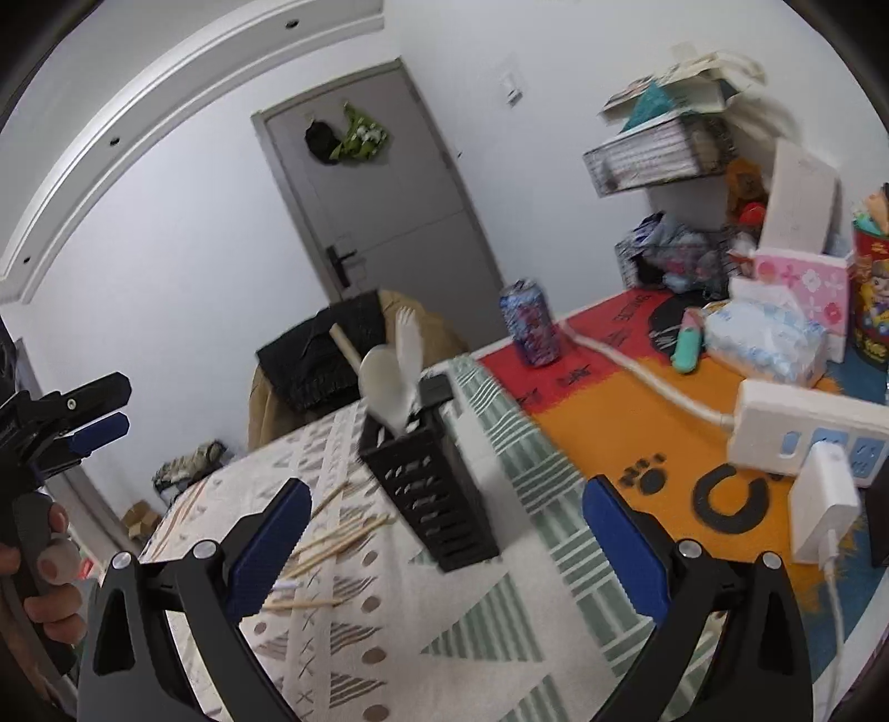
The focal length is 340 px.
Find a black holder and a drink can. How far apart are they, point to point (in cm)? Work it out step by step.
Black holder: pixel (421, 470), depth ≈ 18.8 cm
Drink can: pixel (523, 301), depth ≈ 42.7 cm
Gap across the image ≈ 19.1 cm
Depth gap = 42.7 − 18.8 = 23.9 cm
Total distance = √(gap across the image² + depth gap²) = √(19.1² + 23.9²) = 30.6 cm
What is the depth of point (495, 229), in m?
1.546
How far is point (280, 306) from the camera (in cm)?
161.8
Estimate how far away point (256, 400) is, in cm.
67.7
